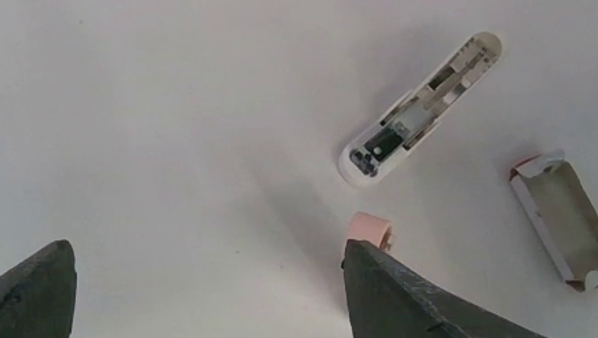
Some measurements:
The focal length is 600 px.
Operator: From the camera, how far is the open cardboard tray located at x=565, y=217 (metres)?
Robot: about 0.372 metres
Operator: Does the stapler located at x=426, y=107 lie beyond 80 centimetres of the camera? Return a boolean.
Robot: false
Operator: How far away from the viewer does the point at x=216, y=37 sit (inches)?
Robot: about 14.2 inches
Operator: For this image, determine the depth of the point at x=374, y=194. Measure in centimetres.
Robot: about 34.5 centimetres
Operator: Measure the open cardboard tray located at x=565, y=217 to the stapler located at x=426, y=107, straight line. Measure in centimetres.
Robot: about 10.7 centimetres
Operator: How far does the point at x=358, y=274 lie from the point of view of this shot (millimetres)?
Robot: about 138 millimetres
